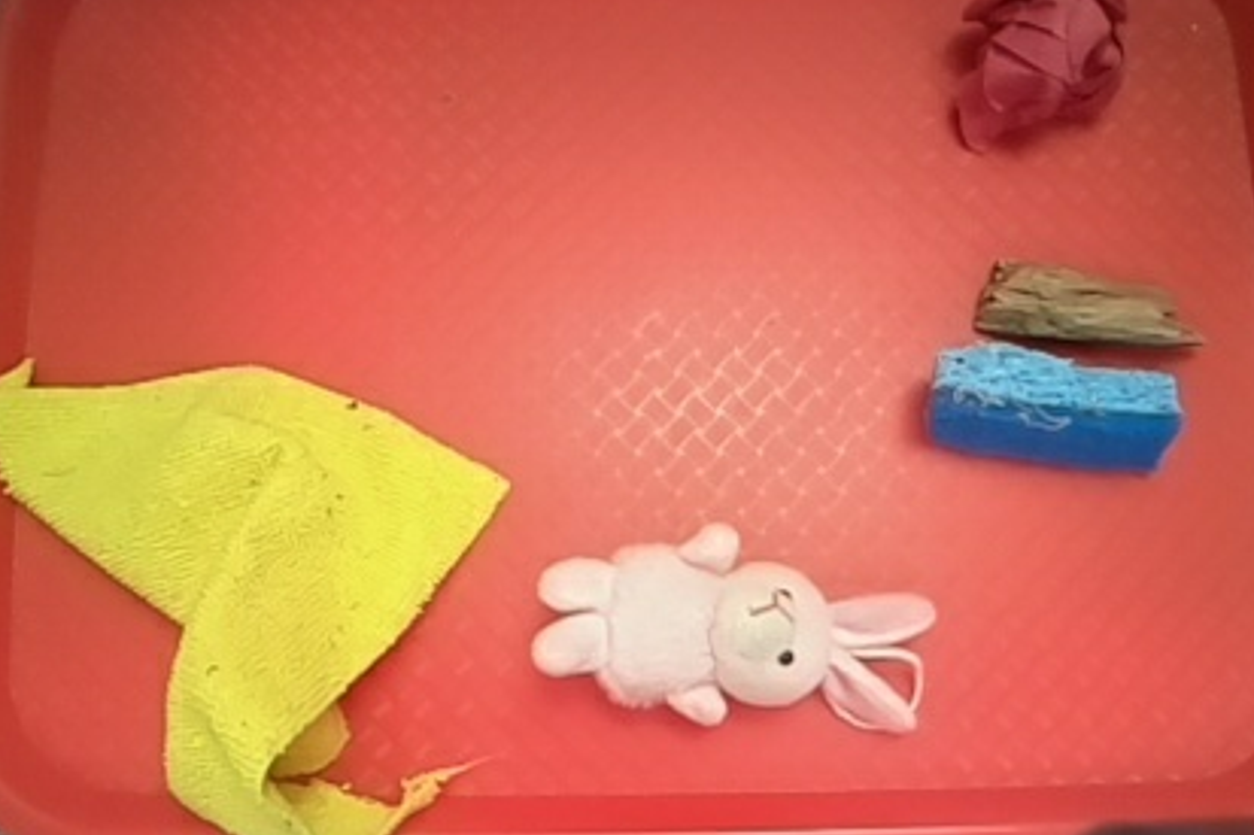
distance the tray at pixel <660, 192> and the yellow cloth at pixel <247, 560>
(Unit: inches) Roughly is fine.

Just about 6 inches.

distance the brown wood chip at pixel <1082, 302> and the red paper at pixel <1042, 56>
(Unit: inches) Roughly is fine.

Just about 3 inches.

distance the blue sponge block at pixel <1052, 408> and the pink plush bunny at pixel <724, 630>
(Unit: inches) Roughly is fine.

Just about 4 inches.

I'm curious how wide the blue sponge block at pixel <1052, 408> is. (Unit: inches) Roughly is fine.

Approximately 1 inch.

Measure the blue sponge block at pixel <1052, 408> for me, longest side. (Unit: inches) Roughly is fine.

It's about 3 inches long.

